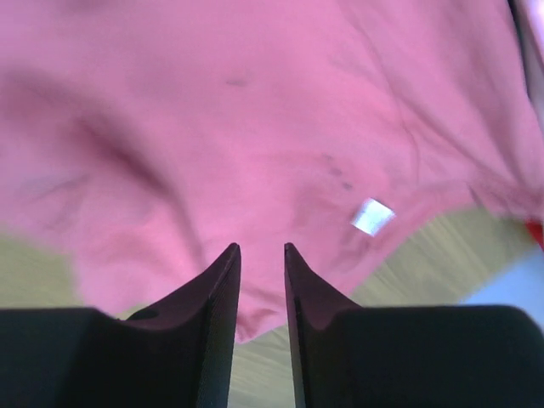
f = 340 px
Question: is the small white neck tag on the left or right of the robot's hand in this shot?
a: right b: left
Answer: a: right

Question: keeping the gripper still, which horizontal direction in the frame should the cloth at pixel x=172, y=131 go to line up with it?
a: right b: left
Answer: a: right

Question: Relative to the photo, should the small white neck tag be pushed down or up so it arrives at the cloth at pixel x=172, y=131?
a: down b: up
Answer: b: up

